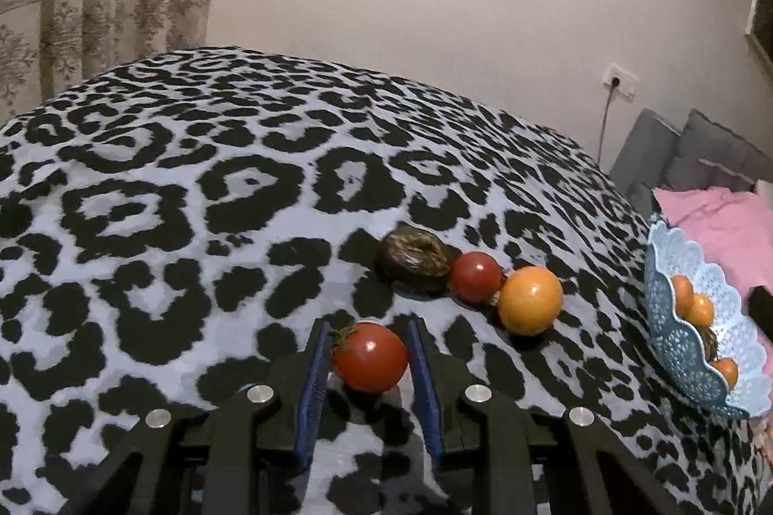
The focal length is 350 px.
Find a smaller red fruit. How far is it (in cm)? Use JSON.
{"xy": [475, 275], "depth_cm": 18.1}
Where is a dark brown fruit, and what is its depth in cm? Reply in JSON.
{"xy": [413, 258], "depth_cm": 17.7}
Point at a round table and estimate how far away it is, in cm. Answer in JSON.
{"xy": [149, 207], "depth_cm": 17.6}
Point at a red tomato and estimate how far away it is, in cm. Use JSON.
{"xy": [370, 357], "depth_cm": 10.9}
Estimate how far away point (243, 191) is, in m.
0.206
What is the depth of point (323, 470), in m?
0.108
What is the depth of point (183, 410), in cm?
10.8
